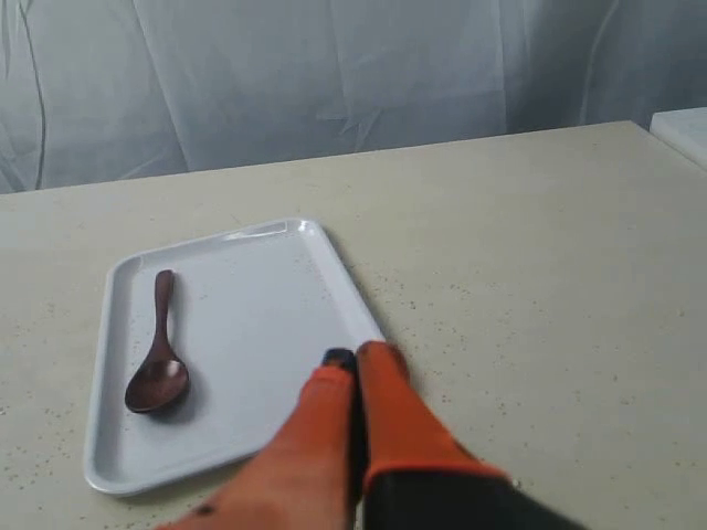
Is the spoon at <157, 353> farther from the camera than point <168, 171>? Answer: No.
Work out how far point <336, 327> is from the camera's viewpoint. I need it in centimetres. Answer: 41.5 cm.
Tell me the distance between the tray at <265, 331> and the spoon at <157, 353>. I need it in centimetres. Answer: 7.8 cm.
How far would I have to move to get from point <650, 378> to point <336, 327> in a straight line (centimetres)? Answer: 21.2 cm.
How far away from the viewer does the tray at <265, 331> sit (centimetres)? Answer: 41.7 cm.
